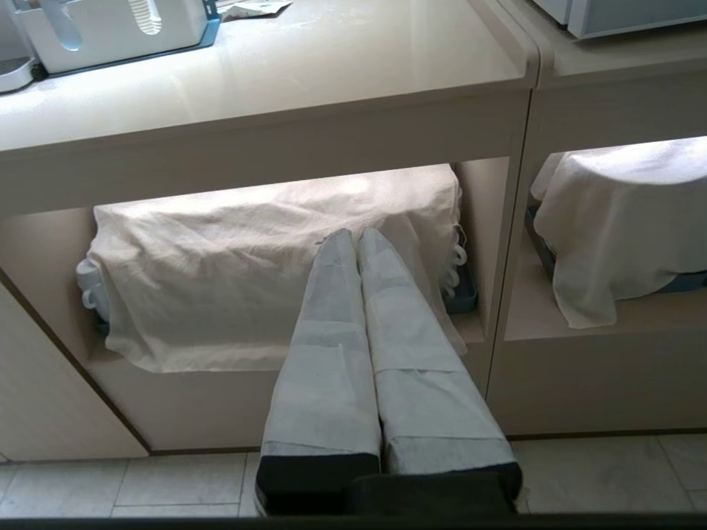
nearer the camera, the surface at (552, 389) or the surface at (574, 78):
the surface at (574, 78)
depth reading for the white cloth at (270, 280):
91.5 centimeters
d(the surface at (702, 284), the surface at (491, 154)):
59.5 centimeters
